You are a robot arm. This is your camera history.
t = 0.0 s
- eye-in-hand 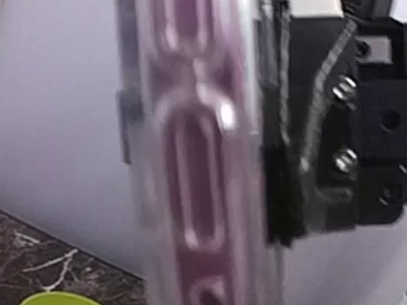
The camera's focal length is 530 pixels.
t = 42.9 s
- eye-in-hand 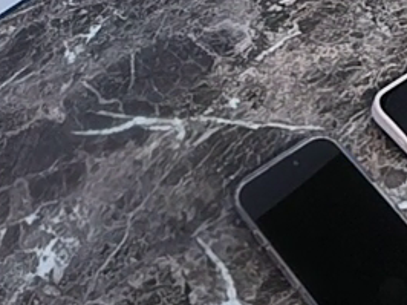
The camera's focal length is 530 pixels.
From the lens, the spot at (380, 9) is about 383 millimetres away.
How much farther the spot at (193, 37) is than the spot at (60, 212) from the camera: 62 millimetres.
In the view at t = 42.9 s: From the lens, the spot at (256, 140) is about 336 millimetres away.
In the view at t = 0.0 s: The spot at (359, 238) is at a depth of 734 millimetres.
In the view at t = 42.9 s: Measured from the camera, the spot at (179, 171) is 334 millimetres away.
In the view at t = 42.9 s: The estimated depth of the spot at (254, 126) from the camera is 343 millimetres.
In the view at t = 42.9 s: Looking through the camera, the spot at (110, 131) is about 360 millimetres away.
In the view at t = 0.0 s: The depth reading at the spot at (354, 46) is 155 millimetres.
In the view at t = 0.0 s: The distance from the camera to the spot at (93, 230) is 836 millimetres.
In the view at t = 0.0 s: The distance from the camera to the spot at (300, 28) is 144 millimetres.
